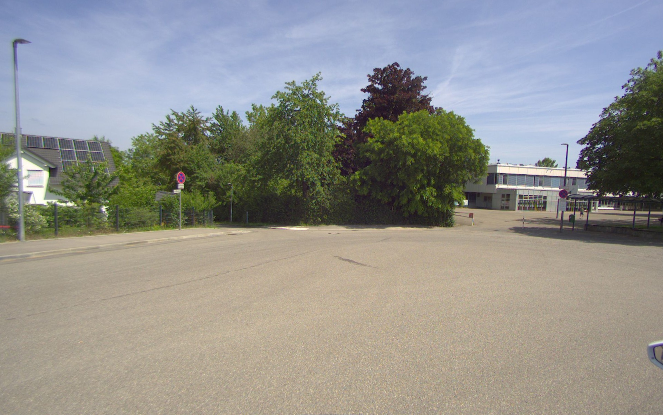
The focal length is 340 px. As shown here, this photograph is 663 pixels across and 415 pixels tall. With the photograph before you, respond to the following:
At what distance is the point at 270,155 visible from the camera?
27.6m

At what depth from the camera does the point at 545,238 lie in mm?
18674

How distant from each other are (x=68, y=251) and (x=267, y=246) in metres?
5.96

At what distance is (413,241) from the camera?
622 inches

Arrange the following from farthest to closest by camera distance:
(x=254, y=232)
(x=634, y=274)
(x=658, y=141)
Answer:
(x=658, y=141) → (x=254, y=232) → (x=634, y=274)

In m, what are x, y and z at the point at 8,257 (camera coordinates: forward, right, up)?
(8.84, -8.47, -1.19)

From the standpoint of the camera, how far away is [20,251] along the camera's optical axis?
9.25 meters

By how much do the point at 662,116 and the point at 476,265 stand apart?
17581mm

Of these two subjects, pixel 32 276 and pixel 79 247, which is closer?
pixel 32 276

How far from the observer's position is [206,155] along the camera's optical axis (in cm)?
4410

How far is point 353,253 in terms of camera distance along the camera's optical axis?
10.9m

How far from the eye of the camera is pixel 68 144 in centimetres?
3078

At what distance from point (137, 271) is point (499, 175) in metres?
67.2

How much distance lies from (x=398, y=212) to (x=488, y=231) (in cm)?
757

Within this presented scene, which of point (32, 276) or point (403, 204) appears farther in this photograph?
point (403, 204)

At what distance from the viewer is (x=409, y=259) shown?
1012 centimetres

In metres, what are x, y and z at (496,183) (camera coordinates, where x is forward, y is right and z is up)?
(63.53, 30.38, 4.75)

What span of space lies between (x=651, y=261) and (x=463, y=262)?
663 centimetres

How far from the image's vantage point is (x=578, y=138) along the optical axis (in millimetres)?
24338

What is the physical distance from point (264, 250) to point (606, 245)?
52.1 ft

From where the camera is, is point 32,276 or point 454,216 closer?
point 32,276

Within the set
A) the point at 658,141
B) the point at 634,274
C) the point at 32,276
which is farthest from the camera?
the point at 658,141

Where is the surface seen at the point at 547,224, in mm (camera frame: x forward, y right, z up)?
(27748, 17456, -1174)
